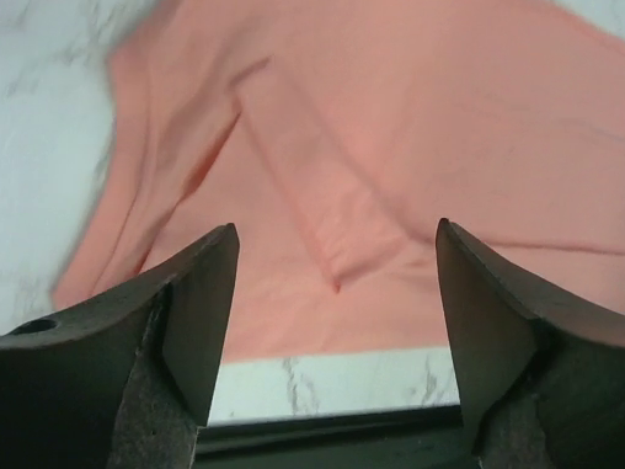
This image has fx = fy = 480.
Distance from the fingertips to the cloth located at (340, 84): 8.8 in.
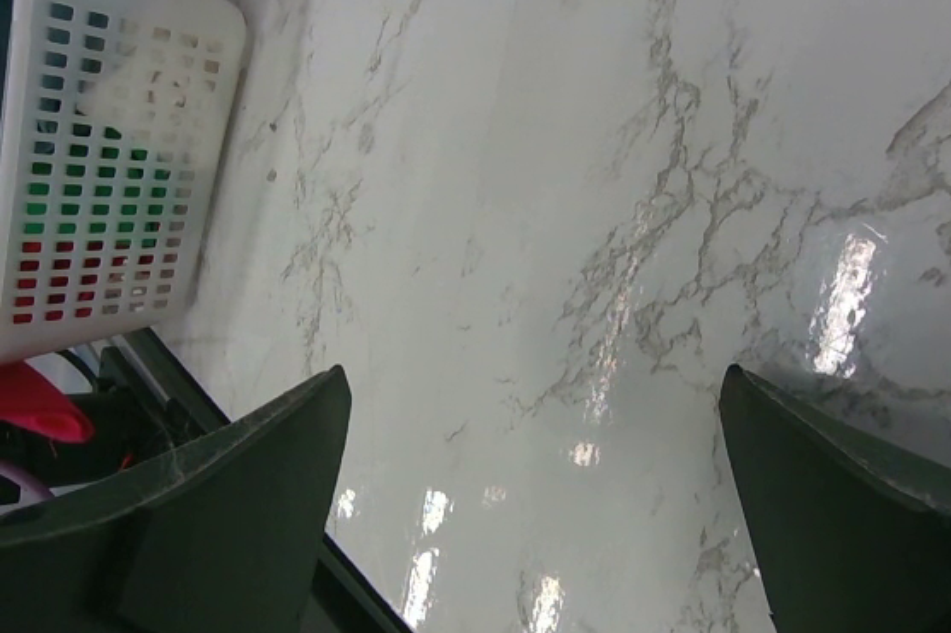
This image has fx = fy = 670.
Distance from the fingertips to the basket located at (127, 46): 11.2 in.
